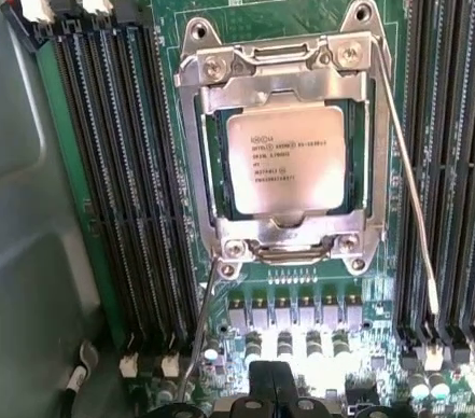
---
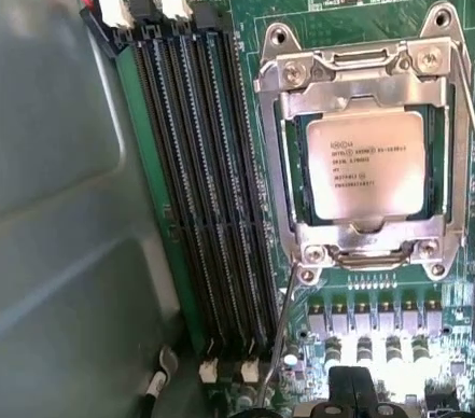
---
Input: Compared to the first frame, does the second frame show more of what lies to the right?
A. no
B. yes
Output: A
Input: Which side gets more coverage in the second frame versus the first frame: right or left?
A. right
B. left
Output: B
